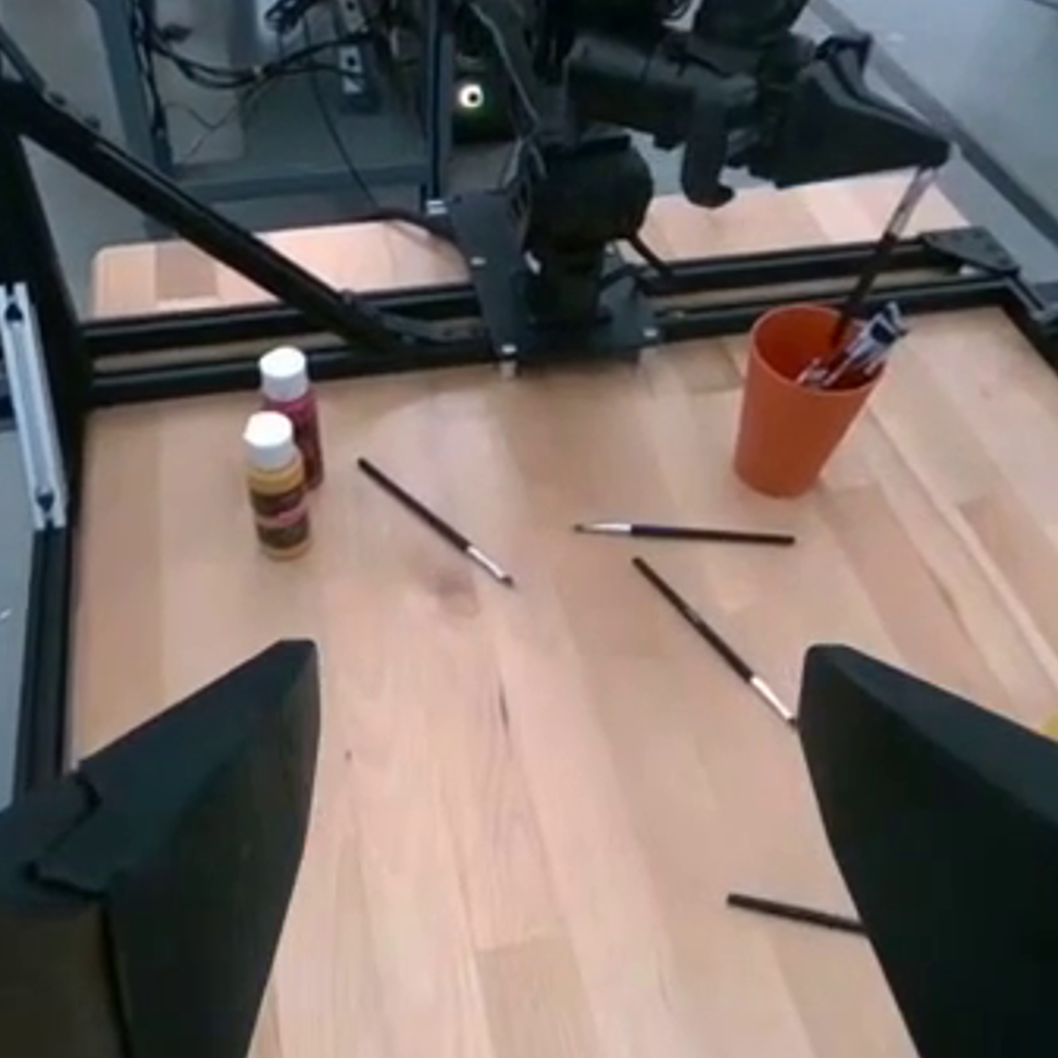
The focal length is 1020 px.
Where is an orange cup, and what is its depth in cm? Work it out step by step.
Position in the image: (798, 415)
Opposite edges: (794, 495), (823, 309)
Span in the image = √((823 - 794)² + (495 - 309)²) = 188 px
True span ≈ 12.1 cm
Distance from the camera = focal length × true span / span in the image = 1020 × 12.1 / 188 = 65.6 cm
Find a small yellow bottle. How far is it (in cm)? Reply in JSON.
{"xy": [274, 469], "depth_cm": 57.6}
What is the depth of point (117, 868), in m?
0.061
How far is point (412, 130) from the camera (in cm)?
215.3
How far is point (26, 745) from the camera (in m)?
0.540
